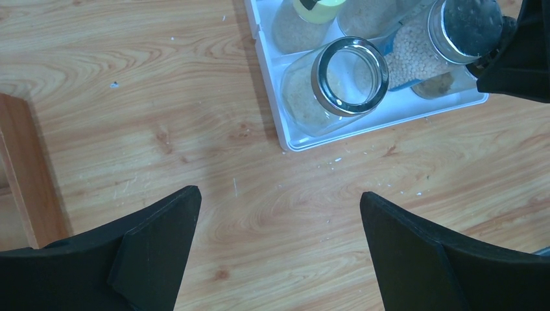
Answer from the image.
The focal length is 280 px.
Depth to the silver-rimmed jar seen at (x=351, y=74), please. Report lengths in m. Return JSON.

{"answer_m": 0.247}

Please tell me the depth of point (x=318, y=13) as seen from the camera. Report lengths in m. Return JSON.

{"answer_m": 0.249}

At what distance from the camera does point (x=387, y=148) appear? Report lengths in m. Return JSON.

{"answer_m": 0.368}

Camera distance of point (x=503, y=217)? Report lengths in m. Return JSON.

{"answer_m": 0.403}

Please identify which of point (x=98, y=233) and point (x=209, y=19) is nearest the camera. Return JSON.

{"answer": "point (x=98, y=233)"}

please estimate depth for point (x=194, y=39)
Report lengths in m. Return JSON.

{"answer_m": 0.323}

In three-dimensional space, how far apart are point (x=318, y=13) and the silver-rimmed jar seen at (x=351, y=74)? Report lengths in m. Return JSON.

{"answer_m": 0.062}

